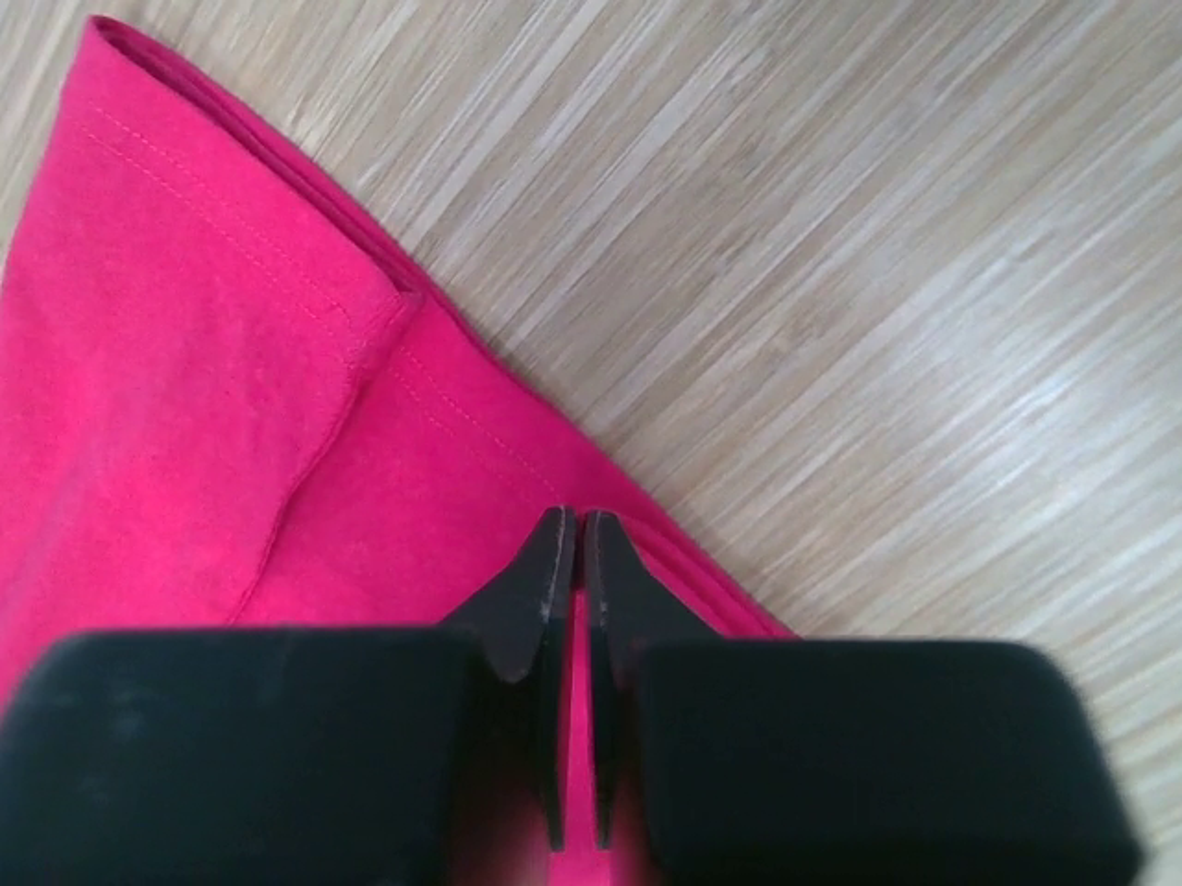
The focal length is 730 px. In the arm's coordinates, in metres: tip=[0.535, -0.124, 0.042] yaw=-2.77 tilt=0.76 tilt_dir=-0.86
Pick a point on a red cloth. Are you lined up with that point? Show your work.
Red cloth: at (261, 429)
Where the gripper would land, going straight down: (608, 505)
Gap right in the picture ≈ -0.096 m
Gap up in the picture ≈ 0.014 m
Picture right, in the arm's axes = (cos(yaw), sin(yaw)) = (cos(-2.77), sin(-2.77)) = (-0.932, -0.363)
Picture up, in the arm's axes = (-sin(yaw), cos(yaw)) = (0.363, -0.932)
Move = gap right · picture right + gap up · picture up = -0.096 · (-0.932, -0.363) + 0.014 · (0.363, -0.932) = (0.095, 0.022) m
Goal = tip + move = (0.535, -0.124) + (0.095, 0.022) = (0.630, -0.102) m
Length of the move = √(0.095² + 0.022²) = 0.098 m
Lined up (within 0.02 m)? 0.098 ≥ 0.02, so no
